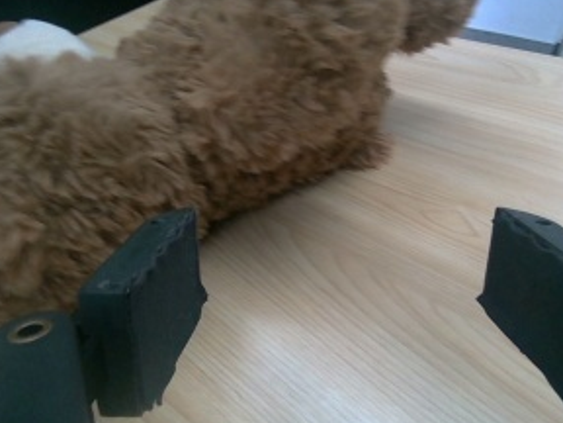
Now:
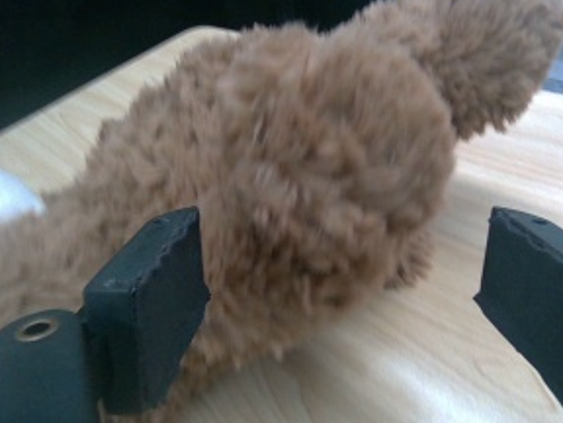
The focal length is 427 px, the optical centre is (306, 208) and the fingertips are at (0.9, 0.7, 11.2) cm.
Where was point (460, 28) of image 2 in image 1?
out of view
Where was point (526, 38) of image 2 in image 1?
out of view
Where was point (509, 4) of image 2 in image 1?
out of view
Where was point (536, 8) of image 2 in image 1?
out of view
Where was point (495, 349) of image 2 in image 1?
[439, 205]
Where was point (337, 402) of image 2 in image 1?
[319, 239]
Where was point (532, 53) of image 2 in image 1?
out of view
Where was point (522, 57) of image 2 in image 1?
out of view
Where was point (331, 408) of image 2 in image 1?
[315, 242]
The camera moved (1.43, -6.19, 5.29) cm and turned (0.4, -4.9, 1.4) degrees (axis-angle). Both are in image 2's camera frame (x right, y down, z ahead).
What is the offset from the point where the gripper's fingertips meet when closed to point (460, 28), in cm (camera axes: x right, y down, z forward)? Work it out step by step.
In image 1: out of view, so can't triangulate
Depth by eye ≈ 16.2 cm
Right of the camera = (x - centre x) * depth / focal length = (460 - 306) * 16.2 / 427 = 5.8 cm
Down from the camera = (y - centre y) * depth / focal length = (28 - 208) * 16.2 / 427 = -6.8 cm
Offset = (right, down, depth) - fingertips = (5.8, -6.8, 16.2) - (0.9, 0.7, 11.2) = (4.9, -7.5, 5.0) cm
Between the fingers? no
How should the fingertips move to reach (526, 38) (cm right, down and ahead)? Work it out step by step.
In image 1: out of view, so can't triangulate
Depth by eye ≈ 16.0 cm
Right of the camera ≈ 8.4 cm
Down from the camera ≈ -6.5 cm
Offset = (right, down, depth) - fingertips = (8.4, -6.5, 16.0) - (0.9, 0.7, 11.2) = (7.5, -7.2, 4.8) cm
Between the fingers? no
